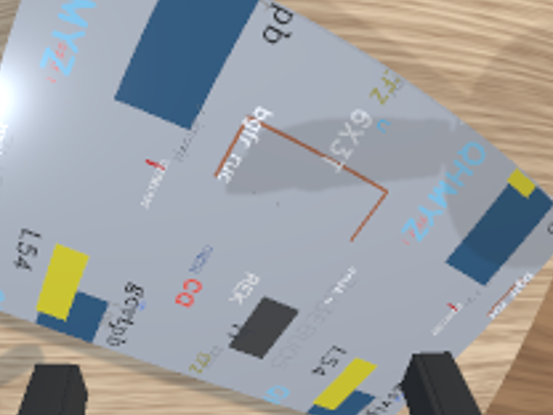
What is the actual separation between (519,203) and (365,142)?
0.071 meters

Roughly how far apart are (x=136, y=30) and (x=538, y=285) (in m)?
0.216

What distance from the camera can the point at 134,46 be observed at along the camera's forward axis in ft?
0.457

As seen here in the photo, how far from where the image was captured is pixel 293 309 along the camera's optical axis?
19.4 cm

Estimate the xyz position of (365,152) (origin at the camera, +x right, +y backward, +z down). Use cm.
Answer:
(3.0, -16.5, -1.9)

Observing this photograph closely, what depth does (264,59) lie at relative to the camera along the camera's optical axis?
146 mm

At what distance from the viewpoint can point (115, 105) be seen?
147 mm

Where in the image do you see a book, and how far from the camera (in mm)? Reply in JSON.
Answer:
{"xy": [235, 187], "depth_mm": 166}

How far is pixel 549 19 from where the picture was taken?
164 millimetres

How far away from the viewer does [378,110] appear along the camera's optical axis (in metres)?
0.158

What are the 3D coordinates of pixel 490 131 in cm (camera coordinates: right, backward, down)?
(8.6, -18.5, -3.4)

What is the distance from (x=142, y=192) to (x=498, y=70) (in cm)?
14.1

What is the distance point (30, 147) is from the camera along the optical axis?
0.149 meters

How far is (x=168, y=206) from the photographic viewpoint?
0.166 meters
